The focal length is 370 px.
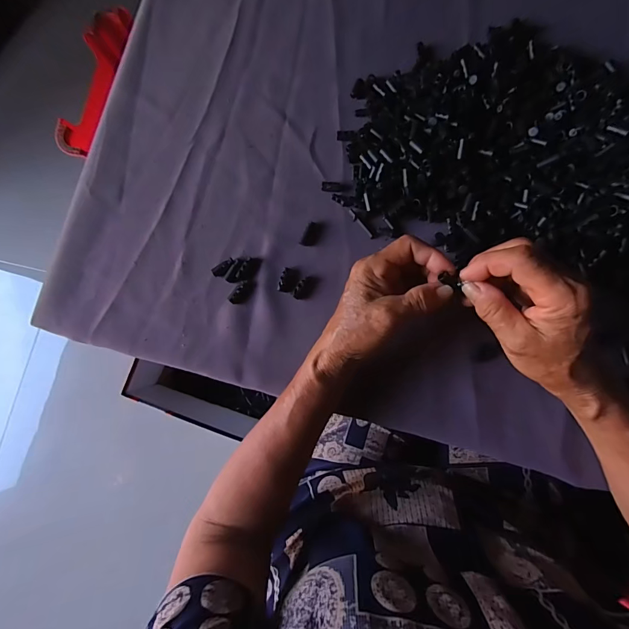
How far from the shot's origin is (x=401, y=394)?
34.1 centimetres

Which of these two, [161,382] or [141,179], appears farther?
[161,382]

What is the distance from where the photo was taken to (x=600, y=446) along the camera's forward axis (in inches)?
11.04

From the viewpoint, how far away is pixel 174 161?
0.397m

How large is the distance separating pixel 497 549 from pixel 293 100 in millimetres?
478

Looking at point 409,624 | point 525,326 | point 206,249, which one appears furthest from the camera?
point 206,249

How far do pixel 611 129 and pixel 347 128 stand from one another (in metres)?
0.238

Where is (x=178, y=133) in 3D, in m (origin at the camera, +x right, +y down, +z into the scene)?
(-0.149, -0.198, 0.403)

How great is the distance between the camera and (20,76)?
3.798 ft

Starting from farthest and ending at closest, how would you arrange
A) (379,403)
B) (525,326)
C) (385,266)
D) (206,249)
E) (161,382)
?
1. (161,382)
2. (206,249)
3. (379,403)
4. (385,266)
5. (525,326)

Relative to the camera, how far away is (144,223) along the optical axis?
38.7 cm

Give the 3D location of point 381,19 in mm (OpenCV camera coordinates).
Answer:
(71, -317, 394)

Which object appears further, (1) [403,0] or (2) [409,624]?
(1) [403,0]

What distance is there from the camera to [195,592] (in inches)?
9.85

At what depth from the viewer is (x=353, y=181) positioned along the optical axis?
1.207 ft

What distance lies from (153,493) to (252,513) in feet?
6.828

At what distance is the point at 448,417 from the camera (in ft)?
1.108

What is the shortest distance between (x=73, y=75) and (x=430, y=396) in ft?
5.198

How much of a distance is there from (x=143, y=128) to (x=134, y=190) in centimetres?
7.3

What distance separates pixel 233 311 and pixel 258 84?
0.807ft

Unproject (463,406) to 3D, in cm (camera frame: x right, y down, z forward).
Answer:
(13.6, 8.4, 33.7)

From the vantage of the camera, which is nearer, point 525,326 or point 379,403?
point 525,326

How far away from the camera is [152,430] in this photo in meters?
2.030
